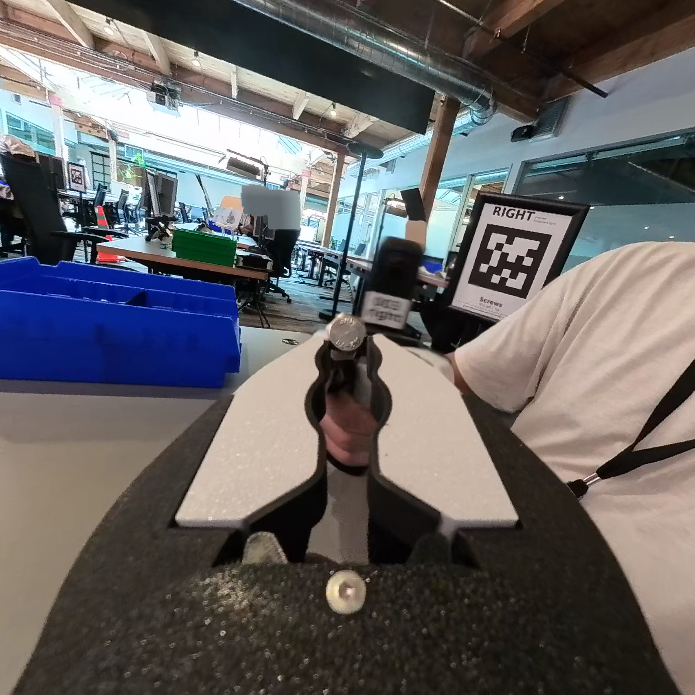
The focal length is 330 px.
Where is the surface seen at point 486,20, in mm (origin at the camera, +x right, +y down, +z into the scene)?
(1362, -3164, 3359)

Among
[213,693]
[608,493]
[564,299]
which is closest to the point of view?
[213,693]

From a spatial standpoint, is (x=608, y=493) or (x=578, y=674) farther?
(x=608, y=493)

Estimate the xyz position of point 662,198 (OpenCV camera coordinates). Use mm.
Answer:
(3130, -1454, 3292)

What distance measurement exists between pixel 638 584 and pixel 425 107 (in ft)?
15.794

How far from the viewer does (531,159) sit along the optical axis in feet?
13.635

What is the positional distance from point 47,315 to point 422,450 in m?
0.427

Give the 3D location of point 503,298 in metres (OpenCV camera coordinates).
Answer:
(0.400, -0.120, 0.840)

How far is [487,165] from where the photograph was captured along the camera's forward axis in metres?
4.806

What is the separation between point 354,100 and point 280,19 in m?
1.032

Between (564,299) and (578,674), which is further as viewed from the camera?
(564,299)

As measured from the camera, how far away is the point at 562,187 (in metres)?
4.005

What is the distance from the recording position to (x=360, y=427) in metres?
0.263

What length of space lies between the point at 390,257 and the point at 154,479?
24.9 cm

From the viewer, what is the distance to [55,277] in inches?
19.77

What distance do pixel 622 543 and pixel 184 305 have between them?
659 millimetres

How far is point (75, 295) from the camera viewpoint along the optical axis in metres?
0.515

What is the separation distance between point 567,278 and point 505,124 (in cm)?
532.2

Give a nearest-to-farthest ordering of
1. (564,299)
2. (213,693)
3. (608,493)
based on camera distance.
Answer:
(213,693) → (608,493) → (564,299)

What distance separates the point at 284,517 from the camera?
0.215 feet

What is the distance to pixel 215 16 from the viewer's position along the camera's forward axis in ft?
10.767

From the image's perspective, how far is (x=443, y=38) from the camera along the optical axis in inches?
140.29

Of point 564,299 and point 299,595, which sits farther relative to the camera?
point 564,299
